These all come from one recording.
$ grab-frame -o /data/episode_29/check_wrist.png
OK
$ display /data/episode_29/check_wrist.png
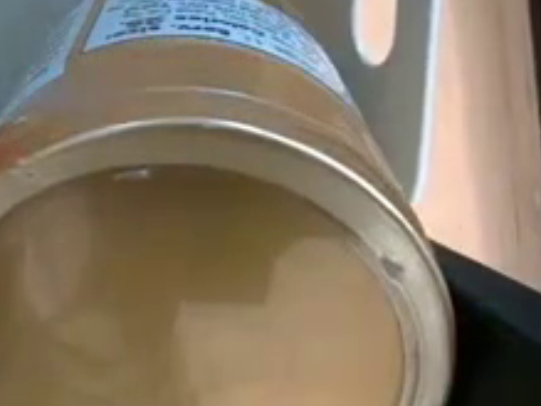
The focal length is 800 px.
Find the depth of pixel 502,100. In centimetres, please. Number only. 25.1
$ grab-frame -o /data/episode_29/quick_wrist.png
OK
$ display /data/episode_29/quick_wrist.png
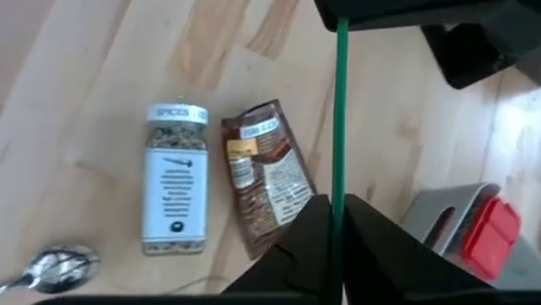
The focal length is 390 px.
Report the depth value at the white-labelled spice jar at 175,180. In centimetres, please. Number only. 27.7
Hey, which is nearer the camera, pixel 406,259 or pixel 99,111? pixel 406,259
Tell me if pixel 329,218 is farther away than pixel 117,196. No.
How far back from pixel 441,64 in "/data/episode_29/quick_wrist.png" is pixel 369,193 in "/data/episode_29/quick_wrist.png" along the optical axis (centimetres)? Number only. 19.5
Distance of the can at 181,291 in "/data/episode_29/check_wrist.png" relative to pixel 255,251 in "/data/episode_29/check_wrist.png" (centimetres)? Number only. 0.9
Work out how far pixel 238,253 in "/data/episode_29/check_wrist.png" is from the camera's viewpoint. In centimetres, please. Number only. 8.3
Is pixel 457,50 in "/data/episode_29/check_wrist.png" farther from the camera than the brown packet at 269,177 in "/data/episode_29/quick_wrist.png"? No.
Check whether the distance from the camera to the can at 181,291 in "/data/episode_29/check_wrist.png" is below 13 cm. Yes.
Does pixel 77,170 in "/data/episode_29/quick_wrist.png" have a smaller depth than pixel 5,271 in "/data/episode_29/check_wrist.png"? No.
